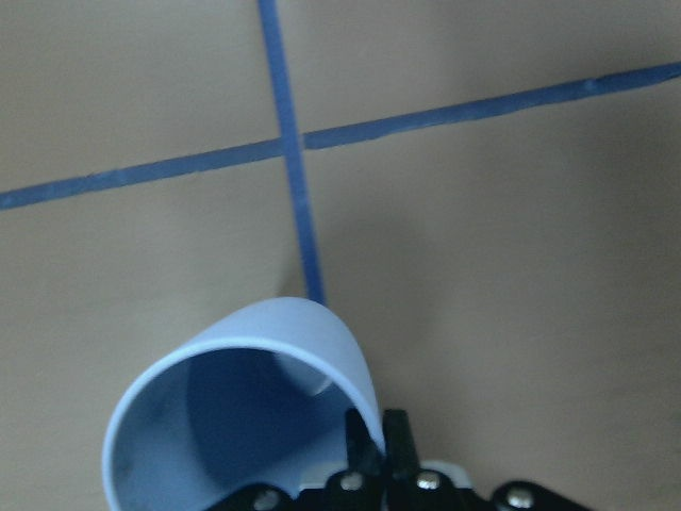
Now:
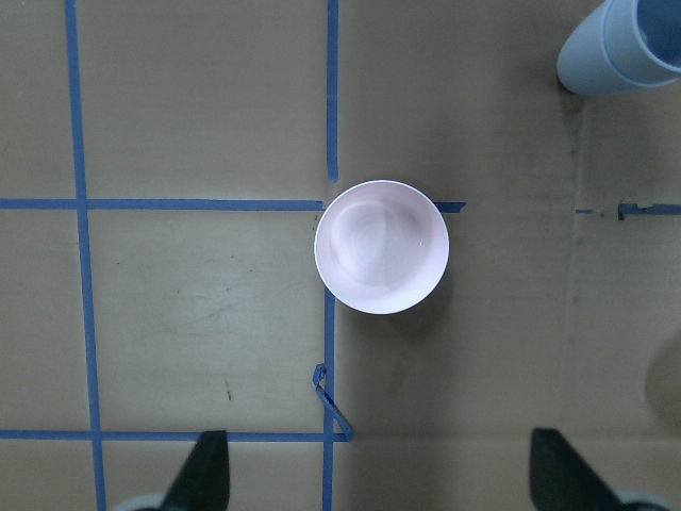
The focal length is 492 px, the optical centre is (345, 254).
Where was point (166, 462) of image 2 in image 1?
out of view
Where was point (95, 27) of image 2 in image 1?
out of view
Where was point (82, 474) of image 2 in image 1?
out of view
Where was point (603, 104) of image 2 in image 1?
out of view
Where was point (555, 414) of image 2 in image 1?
out of view
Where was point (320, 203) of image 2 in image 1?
out of view
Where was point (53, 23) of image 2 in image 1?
out of view
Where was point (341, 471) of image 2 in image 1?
out of view
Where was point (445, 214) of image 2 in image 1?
out of view
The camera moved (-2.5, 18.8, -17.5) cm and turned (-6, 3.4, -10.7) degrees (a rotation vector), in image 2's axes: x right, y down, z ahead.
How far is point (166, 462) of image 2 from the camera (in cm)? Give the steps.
In image 1: out of view, so can't triangulate
Depth by eye ≈ 51.1 cm
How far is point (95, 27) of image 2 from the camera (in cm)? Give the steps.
In image 1: out of view, so can't triangulate
Depth by eye ≈ 44.7 cm
